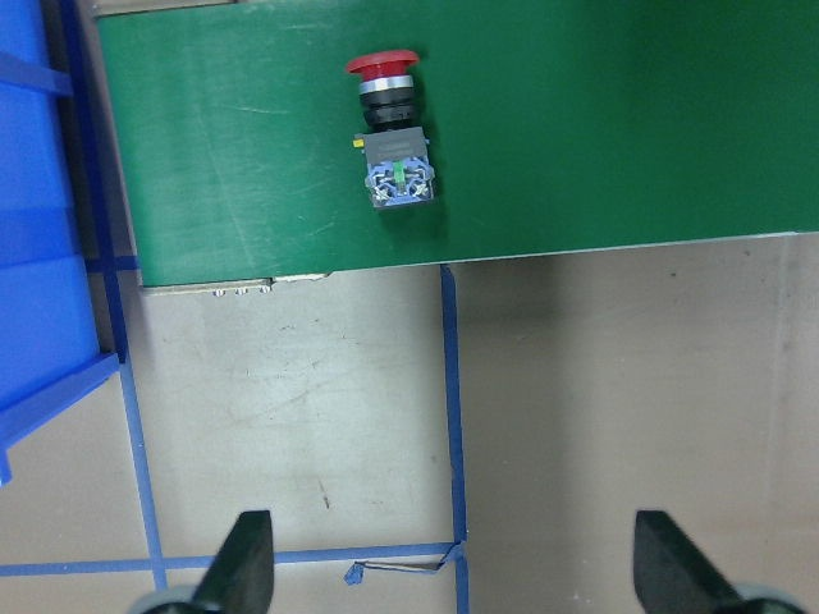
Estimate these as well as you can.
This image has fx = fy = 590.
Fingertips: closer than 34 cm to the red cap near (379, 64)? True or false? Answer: true
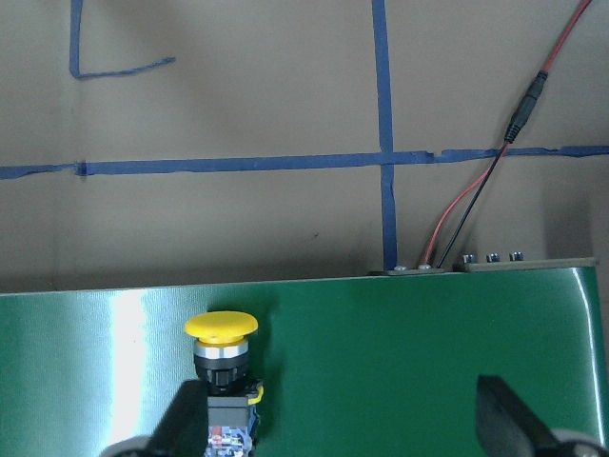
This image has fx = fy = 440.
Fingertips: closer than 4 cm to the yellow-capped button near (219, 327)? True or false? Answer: false
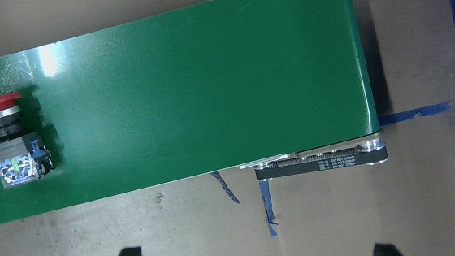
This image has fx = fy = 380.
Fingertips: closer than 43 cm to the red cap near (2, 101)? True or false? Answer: true
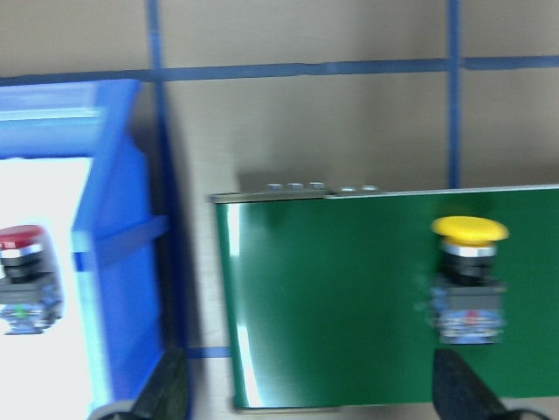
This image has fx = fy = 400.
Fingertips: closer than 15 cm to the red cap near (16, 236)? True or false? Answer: false
